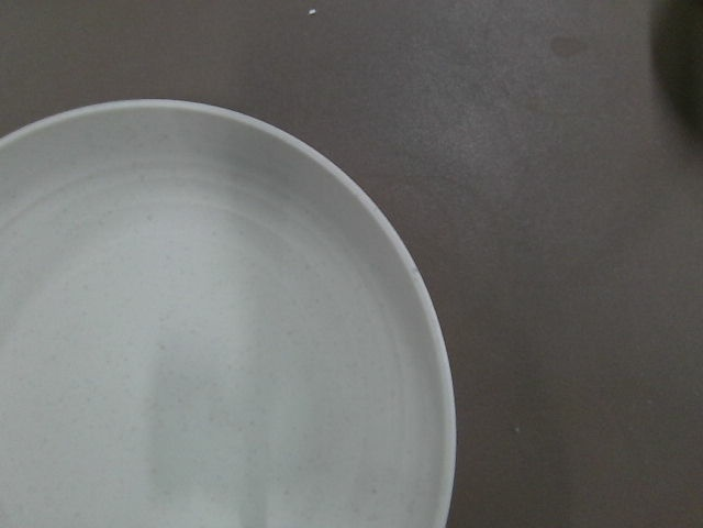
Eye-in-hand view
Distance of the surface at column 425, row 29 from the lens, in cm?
19 centimeters
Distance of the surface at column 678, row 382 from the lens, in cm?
17 centimeters
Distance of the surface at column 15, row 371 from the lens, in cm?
18 centimeters
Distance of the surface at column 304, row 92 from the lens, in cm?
19 centimeters
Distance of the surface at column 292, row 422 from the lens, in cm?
17 centimeters
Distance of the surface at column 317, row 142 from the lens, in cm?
19 centimeters
